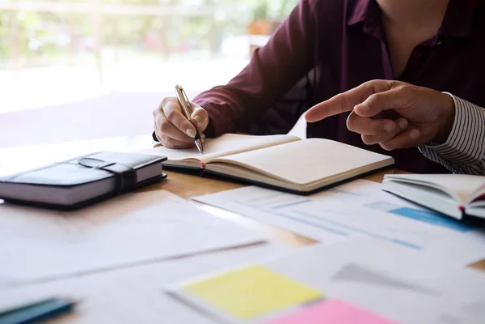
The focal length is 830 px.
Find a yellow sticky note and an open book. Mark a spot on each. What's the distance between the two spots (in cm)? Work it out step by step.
Yellow sticky note: pixel (252, 292), depth ≈ 70.9 cm
Open book: pixel (276, 160), depth ≈ 101.6 cm
Gap across the image ≈ 11.7 cm
Depth gap = 101.6 - 70.9 = 30.7 cm
Distance = √(gap across the image² + depth gap²) = √(11.7² + 30.7²) = 32.9 cm
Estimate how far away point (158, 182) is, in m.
1.001
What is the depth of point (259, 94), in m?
1.387
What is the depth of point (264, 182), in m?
0.975
